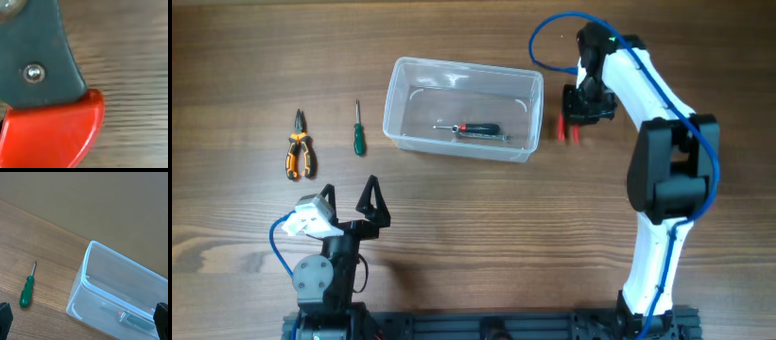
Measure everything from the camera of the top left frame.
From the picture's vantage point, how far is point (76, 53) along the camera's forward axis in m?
0.101

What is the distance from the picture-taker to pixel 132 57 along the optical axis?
0.104 metres

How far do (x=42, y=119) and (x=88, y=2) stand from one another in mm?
41

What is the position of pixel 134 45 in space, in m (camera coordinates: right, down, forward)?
(0.015, -0.011, 0.102)

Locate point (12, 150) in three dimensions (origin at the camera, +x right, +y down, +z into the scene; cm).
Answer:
(-1.7, 1.6, 7.3)

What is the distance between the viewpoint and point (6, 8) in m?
0.063

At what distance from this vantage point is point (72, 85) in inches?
2.83

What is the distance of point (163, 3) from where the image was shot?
0.099 metres

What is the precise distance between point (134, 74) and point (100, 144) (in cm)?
2.8

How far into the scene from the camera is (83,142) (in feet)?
0.247

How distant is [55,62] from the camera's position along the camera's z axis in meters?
0.069

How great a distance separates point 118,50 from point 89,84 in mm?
14

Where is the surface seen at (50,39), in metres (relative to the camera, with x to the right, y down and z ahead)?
(-0.007, -0.009, 0.068)

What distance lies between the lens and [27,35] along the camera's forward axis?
0.218 feet

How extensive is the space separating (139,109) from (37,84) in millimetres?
50

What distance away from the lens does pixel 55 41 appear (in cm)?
6.8
